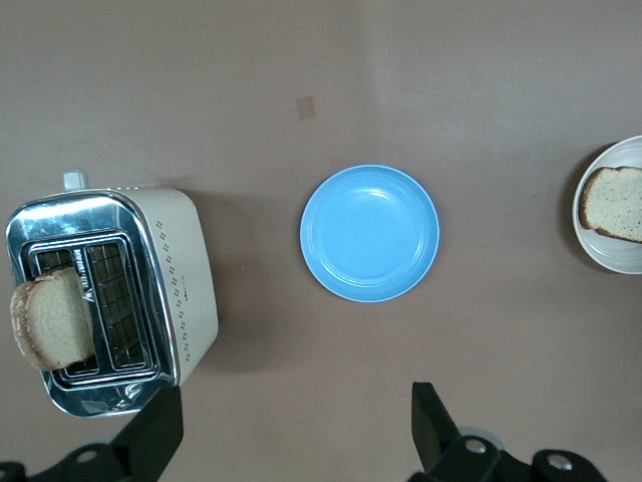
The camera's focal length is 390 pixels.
- In standard image coordinates, is the x value of the slice at (50,310) less than half the image width?
A: yes
B: no
- A
- To protect a centred gripper from the slice at (50,310), on which side should a bumper pad go, left or right?
A: left
B: right
- A
